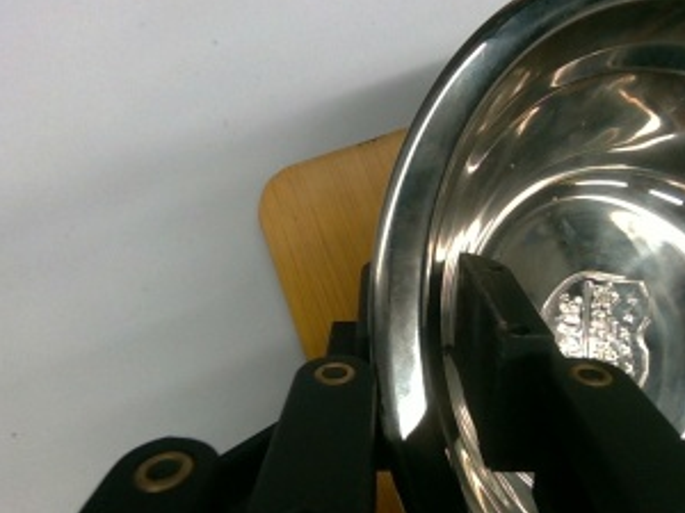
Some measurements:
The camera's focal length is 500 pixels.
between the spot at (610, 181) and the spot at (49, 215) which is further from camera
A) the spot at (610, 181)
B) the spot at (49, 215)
B
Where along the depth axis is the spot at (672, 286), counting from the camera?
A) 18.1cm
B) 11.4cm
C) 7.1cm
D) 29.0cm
B
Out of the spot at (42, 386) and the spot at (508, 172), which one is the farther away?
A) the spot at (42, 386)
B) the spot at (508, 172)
A
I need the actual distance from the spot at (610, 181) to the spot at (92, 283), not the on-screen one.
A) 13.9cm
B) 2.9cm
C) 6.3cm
A
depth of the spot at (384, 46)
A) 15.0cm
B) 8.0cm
A
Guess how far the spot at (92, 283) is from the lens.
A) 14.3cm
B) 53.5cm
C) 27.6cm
A
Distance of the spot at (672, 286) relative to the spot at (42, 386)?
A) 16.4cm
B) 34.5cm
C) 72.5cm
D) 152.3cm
A
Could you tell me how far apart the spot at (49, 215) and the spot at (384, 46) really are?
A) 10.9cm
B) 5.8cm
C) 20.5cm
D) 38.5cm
A
